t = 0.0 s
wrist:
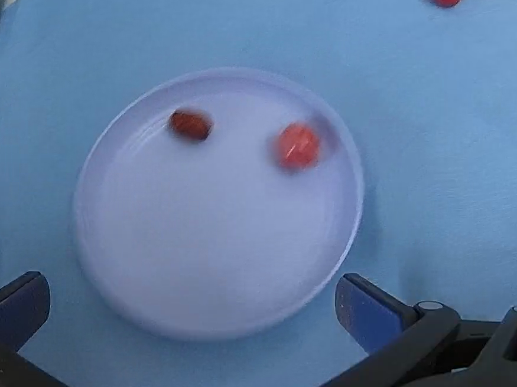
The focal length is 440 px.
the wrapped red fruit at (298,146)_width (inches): 1.3
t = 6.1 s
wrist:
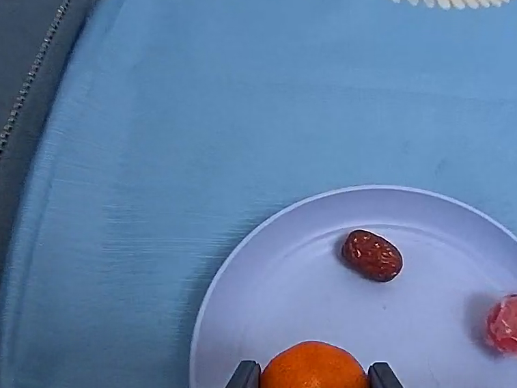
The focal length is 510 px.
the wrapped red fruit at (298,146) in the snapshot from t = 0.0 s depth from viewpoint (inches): 11.5
